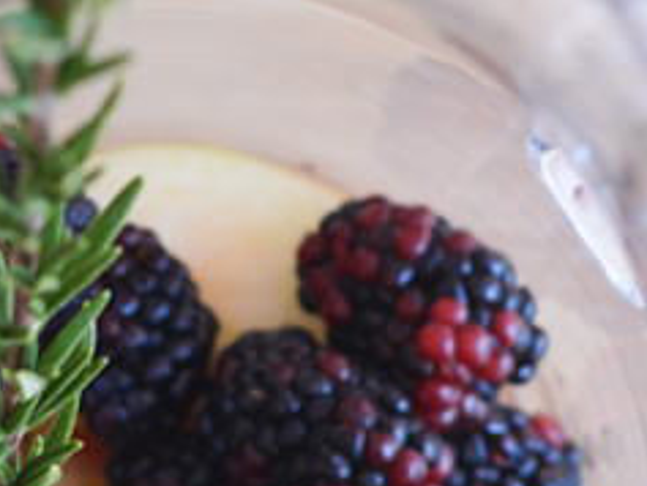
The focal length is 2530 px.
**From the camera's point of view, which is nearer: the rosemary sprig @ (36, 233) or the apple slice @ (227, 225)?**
The rosemary sprig, by the look of it.

